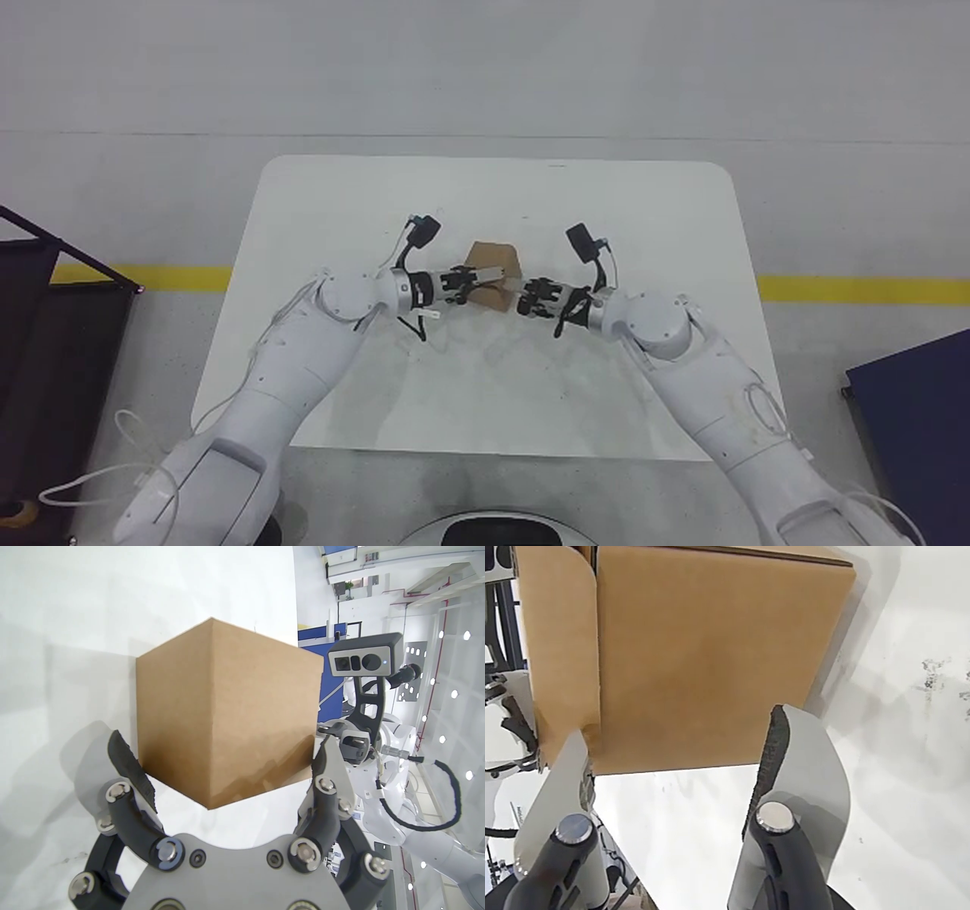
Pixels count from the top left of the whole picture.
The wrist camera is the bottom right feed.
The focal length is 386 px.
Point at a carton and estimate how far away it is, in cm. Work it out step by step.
Pixel: (717, 653)
Opposite edges: (523, 628), (823, 663)
Apparent span = sqrt((823 - 523)^2 + (663 - 628)^2) = 302 px
Real span: about 10.0 cm
Depth = focal length * real span / apparent span = 386 * 10.0 / 302 = 12.8 cm
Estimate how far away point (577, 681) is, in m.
0.12
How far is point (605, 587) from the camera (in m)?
0.10
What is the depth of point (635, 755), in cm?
13.8
